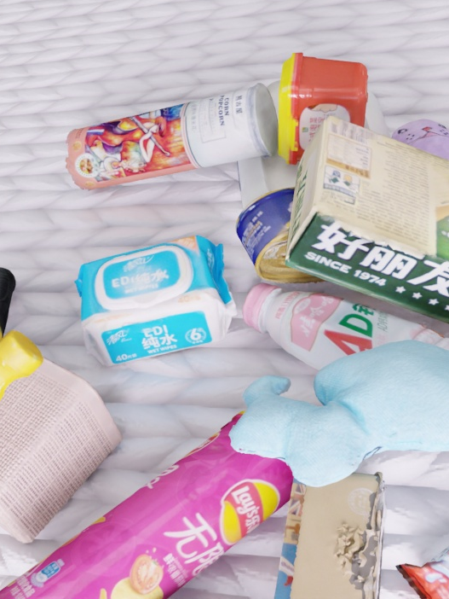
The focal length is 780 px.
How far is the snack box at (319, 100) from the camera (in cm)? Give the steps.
Edge pixels: (296, 52), (296, 164)
True size parallel to the image plane: about 10.6 cm
Size in pixels = 164 - 52 = 112 px
Distance from the camera = focal length * true size / size in pixels = 780 * 10.6 / 112 = 73.8 cm
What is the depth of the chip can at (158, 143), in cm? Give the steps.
Edge pixels: (65, 159), (277, 119)
True size parallel to the image plane: about 22.2 cm
Size in pixels = sqrt((277 - 65)^2 + (159 - 119)^2) = 216 px
Distance from the camera = focal length * true size / size in pixels = 780 * 22.2 / 216 = 80.2 cm
